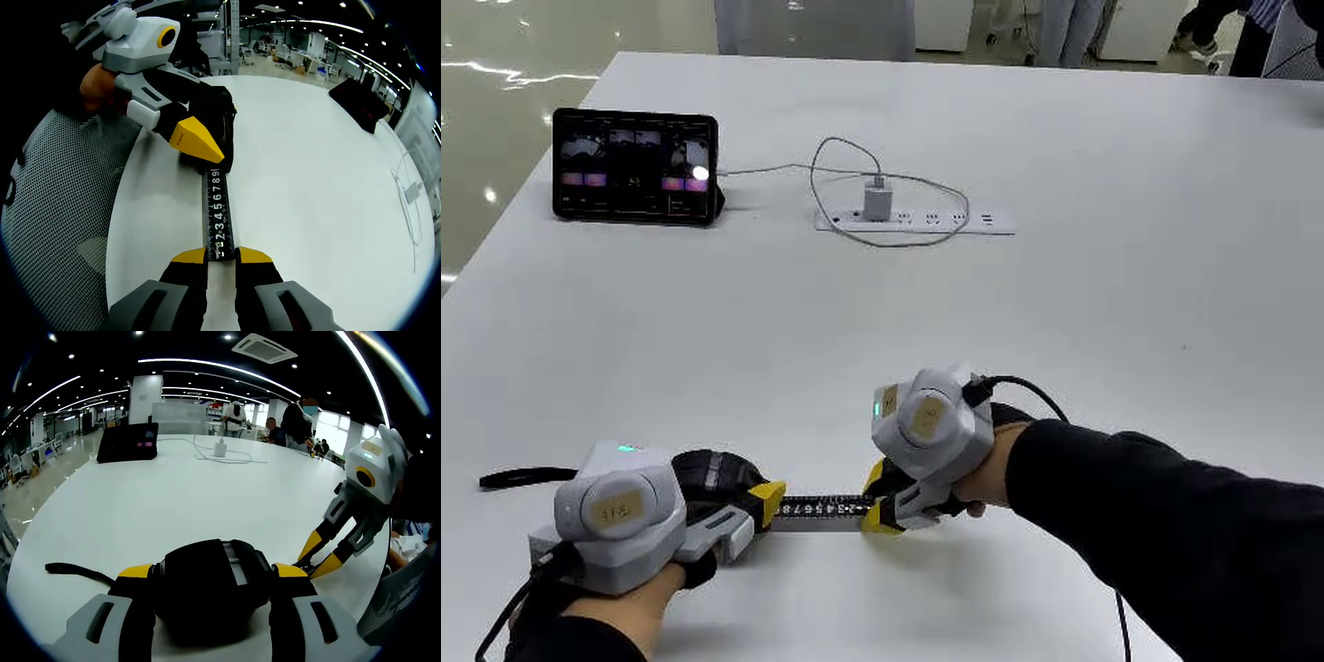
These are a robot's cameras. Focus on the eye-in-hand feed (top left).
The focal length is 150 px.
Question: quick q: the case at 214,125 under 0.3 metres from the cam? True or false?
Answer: True

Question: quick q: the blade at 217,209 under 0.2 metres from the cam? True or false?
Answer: True

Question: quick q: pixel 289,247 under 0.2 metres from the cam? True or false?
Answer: True

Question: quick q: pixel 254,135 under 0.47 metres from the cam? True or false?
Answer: True

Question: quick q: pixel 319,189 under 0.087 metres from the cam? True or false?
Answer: False

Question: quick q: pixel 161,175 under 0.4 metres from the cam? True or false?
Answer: True

